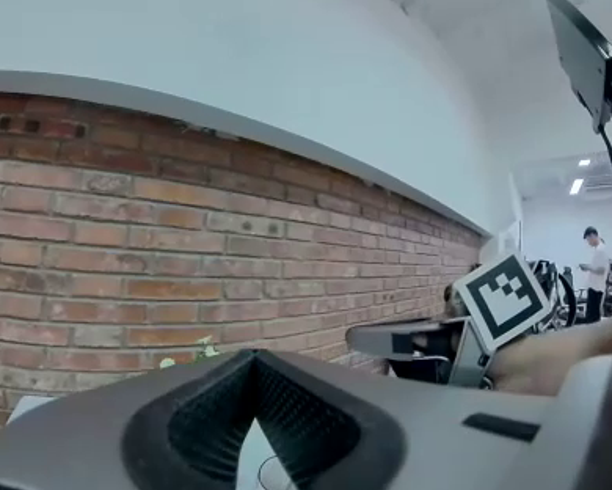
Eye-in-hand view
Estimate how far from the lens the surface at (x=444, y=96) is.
139.3 cm
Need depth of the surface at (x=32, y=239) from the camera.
28.0 cm
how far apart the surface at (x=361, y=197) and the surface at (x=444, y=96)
117.9 cm
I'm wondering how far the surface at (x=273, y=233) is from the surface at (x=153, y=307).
37.6 cm
